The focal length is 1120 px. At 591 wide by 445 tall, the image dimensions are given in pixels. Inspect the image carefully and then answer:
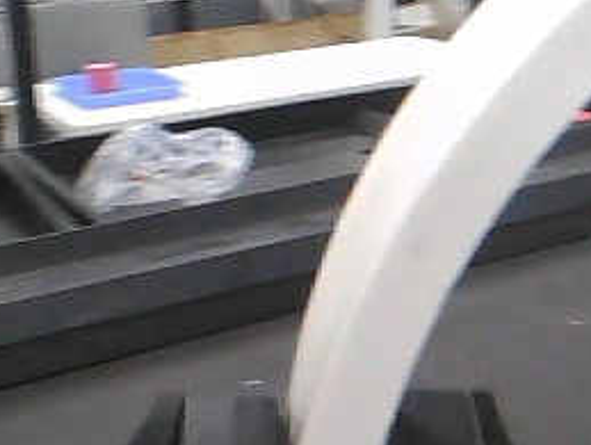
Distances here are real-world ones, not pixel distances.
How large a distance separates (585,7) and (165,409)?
0.06 m

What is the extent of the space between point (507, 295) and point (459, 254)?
1.00 m

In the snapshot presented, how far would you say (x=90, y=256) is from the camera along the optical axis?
117.0 centimetres

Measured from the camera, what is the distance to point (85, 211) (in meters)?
1.52

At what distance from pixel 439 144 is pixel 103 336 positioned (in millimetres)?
903

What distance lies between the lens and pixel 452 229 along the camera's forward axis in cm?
10.3

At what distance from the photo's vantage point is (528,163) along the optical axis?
3.98 inches

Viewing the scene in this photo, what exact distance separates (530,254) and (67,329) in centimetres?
49.0

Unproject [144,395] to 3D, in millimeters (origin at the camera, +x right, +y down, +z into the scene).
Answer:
(-121, 139, 916)

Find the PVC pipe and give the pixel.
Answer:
[500,94]

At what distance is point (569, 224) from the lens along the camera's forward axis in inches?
46.02

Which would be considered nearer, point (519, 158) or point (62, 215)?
point (519, 158)

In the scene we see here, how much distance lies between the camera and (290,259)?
103.3 cm

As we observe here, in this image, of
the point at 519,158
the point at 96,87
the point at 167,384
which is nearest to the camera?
the point at 519,158

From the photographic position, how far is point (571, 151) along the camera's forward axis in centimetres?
150.7

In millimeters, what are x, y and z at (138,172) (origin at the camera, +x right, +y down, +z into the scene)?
(-228, -73, 1628)

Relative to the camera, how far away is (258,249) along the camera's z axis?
101.1 cm

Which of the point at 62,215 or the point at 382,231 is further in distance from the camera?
the point at 62,215
